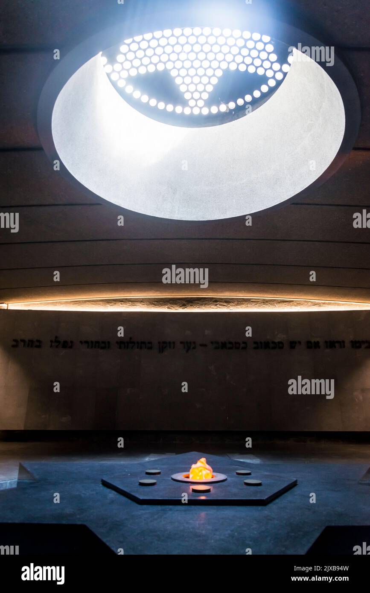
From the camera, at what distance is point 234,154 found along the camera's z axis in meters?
8.69

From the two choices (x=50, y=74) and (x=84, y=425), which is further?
(x=84, y=425)

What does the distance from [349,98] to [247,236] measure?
14.9 feet

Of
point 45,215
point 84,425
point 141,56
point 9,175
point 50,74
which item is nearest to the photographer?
point 50,74

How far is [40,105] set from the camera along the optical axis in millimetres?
6000

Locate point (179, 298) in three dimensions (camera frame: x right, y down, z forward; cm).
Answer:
(-19, 8, 1471)

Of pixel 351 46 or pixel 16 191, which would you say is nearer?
pixel 351 46

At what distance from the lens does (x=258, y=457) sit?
9.38m

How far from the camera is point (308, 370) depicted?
42.2ft

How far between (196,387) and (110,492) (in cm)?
800

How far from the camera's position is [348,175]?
7.87 m

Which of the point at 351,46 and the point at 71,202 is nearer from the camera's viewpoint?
the point at 351,46

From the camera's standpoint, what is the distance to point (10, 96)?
19.5 feet

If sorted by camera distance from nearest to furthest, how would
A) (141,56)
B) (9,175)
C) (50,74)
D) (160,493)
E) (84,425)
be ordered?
(160,493) < (50,74) < (141,56) < (9,175) < (84,425)

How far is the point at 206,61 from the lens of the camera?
267 inches

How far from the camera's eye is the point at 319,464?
700 cm

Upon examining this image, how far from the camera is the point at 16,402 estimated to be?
12398mm

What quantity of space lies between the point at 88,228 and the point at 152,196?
6.26ft

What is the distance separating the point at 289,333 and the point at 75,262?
6275 mm

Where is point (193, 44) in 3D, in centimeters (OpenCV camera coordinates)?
(12, -355, 642)

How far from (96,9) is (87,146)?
10.5 feet

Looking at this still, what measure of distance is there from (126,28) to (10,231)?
19.6ft

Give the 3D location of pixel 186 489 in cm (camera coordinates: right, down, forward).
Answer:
(1, 198, 468)
